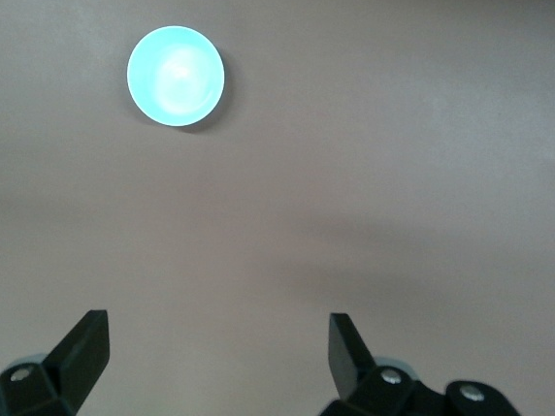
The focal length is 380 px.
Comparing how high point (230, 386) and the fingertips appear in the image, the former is lower.
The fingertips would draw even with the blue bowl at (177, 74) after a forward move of 13.9 inches.
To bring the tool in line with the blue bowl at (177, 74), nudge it left.
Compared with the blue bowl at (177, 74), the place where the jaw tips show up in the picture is lower.
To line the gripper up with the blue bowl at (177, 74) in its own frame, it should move 3.1 inches to the left and 6.5 inches up.
